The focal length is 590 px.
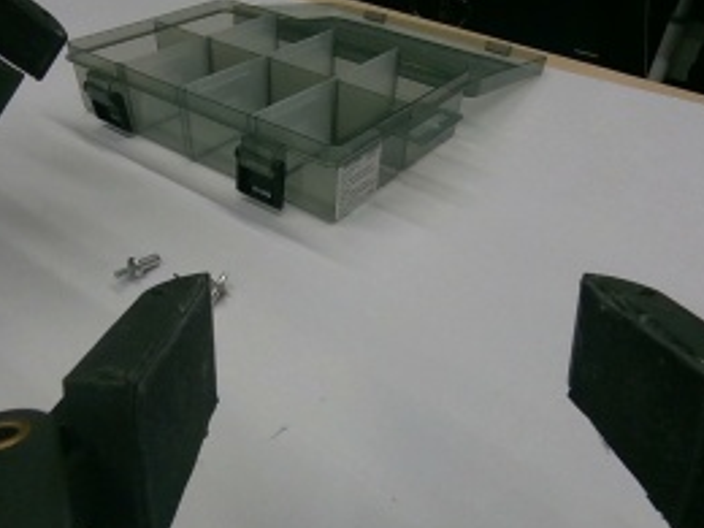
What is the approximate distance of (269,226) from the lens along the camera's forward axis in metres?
0.276

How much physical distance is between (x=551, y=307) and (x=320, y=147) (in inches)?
4.65

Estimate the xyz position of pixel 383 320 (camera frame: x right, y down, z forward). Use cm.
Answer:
(1.2, 2.2, 23.1)

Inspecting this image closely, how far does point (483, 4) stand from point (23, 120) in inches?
58.57

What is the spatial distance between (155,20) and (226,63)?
6.6cm

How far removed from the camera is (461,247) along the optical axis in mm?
272

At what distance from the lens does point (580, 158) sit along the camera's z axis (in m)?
0.345

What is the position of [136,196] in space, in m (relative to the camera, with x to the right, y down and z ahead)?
(-0.106, -0.033, 0.289)

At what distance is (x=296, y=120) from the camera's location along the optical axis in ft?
0.977

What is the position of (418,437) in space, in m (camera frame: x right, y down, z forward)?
(0.021, 0.056, 0.191)

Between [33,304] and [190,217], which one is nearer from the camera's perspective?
[33,304]

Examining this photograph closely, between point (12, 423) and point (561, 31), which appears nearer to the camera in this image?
point (12, 423)

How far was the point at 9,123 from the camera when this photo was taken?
13.43 inches

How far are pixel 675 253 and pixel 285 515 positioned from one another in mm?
218

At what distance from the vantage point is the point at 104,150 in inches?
12.67

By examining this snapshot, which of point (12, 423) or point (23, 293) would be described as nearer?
point (12, 423)

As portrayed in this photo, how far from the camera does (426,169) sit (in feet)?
1.070

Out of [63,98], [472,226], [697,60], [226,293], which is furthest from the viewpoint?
[697,60]

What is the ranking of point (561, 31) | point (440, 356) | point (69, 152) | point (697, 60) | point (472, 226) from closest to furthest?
point (440, 356) → point (472, 226) → point (69, 152) → point (697, 60) → point (561, 31)

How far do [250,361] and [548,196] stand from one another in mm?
186

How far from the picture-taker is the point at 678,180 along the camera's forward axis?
1.090ft

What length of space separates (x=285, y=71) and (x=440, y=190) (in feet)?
0.360

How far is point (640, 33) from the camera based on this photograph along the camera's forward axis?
5.209 feet
